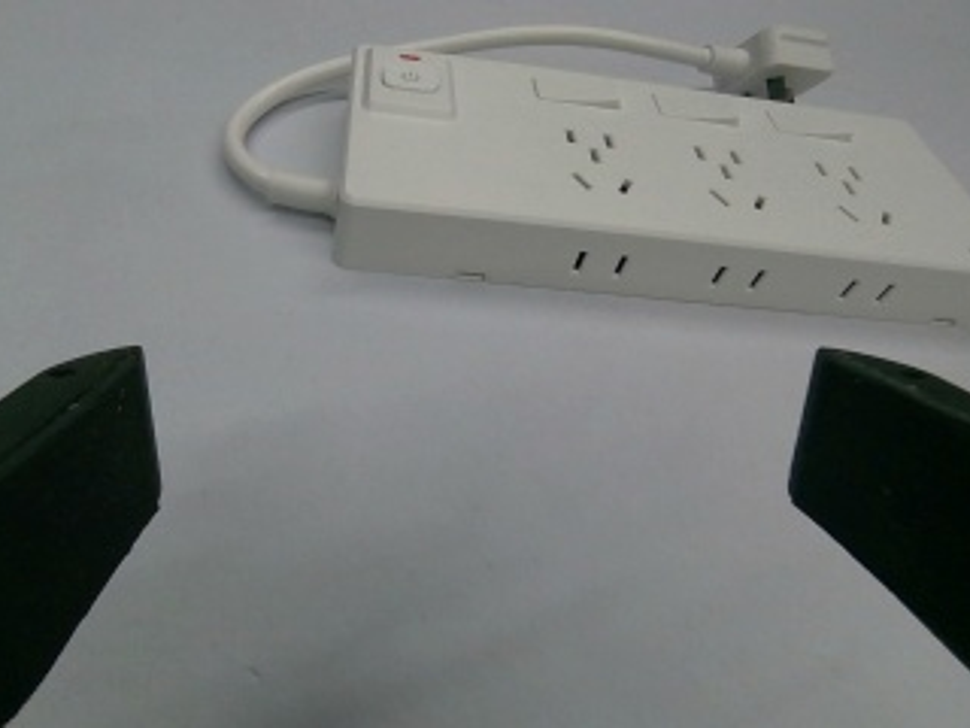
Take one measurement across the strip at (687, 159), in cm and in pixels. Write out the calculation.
Real span ≈ 24.7 cm
Edge pixels: (236, 116), (960, 186)
Span in the image = √((960 - 236)² + (186 - 116)²) = 727 px
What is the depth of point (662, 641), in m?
0.14
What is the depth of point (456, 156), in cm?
19.4
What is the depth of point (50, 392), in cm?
7.7
